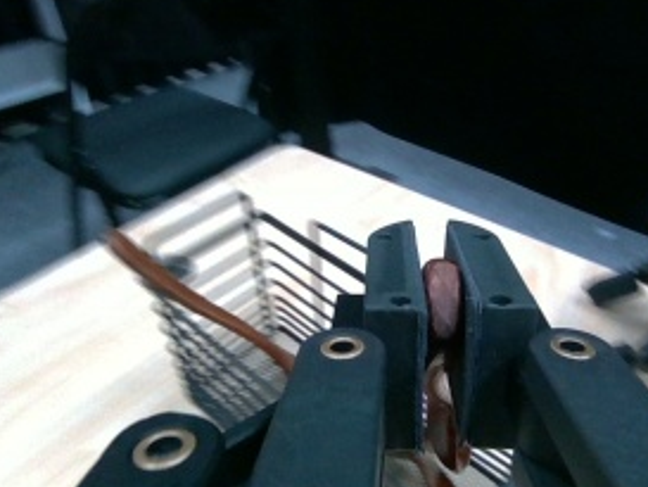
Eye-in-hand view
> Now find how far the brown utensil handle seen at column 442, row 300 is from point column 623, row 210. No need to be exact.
About 142 cm, straight-line.
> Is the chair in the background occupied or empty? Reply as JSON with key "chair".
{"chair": "empty"}
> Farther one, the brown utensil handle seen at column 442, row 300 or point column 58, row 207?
Farther: point column 58, row 207
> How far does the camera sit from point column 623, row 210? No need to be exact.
I'd say 128 cm.
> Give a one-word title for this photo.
Grasping
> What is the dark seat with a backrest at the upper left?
A chair
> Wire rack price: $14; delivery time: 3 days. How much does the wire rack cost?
$14
